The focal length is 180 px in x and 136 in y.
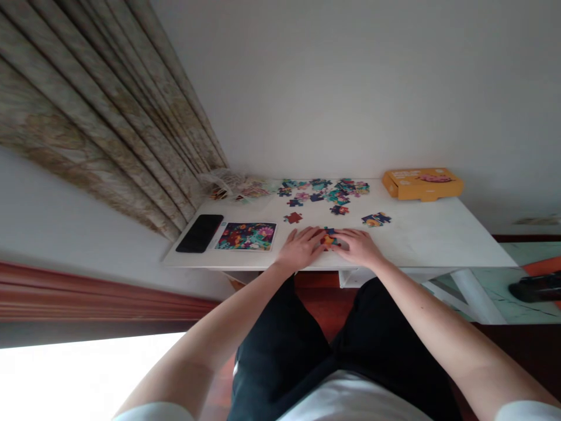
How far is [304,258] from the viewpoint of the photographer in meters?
0.434

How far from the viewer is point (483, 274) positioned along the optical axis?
57.2cm

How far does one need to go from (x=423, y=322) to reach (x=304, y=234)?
1.071 feet

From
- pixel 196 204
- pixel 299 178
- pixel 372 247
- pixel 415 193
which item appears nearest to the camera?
pixel 372 247

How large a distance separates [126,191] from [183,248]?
24.5 cm

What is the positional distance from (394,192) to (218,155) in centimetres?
62.9

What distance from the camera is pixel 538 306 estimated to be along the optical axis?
0.465m

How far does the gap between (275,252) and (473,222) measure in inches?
23.73

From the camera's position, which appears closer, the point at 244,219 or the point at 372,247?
the point at 372,247

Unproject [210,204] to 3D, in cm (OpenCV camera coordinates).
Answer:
(-23.3, -2.8, 67.9)

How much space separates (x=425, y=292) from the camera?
0.297 m

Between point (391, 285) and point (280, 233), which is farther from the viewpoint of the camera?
point (280, 233)

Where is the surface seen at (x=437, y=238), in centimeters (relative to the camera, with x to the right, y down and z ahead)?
(43.4, 10.3, 43.6)

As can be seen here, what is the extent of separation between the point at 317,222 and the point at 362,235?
0.476ft

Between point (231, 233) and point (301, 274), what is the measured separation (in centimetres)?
74.8

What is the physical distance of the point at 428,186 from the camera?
53.4cm

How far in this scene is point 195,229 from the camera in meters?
0.604

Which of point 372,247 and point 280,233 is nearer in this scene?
point 372,247

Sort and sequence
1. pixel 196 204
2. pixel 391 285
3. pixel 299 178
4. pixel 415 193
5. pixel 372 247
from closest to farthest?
pixel 391 285
pixel 372 247
pixel 415 193
pixel 196 204
pixel 299 178

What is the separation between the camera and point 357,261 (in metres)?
0.409

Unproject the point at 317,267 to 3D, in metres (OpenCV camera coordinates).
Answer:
(0.094, 0.187, 0.442)

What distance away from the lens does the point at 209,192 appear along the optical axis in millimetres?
729

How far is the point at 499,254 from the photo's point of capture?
37.5 centimetres
